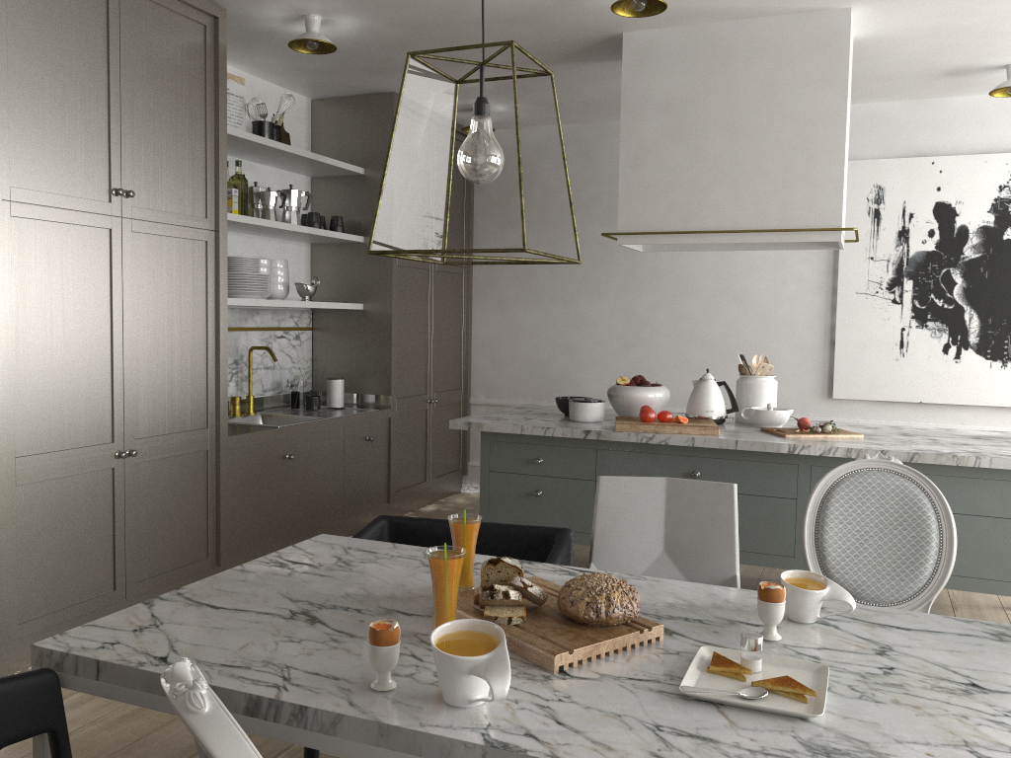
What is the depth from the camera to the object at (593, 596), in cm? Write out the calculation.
Edge pixels: (558, 595), (640, 604)
Actual span across the view ≈ 15.3 cm
Span in the image = sqrt((640 - 558)^2 + (604 - 595)^2) = 82 px
Focal length ≈ 880 px
Depth = focal length * actual span / span in the image = 880 * 15.3 / 82 = 164.2 cm
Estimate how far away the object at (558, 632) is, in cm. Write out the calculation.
Edge pixels: (459, 593), (663, 632)
Actual span across the view ≈ 39.1 cm
Span in the image = sqrt((663 - 459)^2 + (632 - 593)^2) = 208 px
Depth = focal length * actual span / span in the image = 880 * 39.1 / 208 = 165.4 cm
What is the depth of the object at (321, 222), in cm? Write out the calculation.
Edge pixels: (300, 217), (344, 224)
Actual span across the view ≈ 24.0 cm
Span in the image = sqrt((344 - 300)^2 + (224 - 217)^2) = 45 px
Depth = focal length * actual span / span in the image = 880 * 24.0 / 45 = 469.3 cm
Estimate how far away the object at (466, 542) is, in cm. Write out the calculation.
Edge pixels: (461, 513), (473, 587)
Actual span across the view ≈ 15.6 cm
Span in the image = sqrt((473 - 461)^2 + (587 - 513)^2) = 75 px
Depth = focal length * actual span / span in the image = 880 * 15.6 / 75 = 183.0 cm
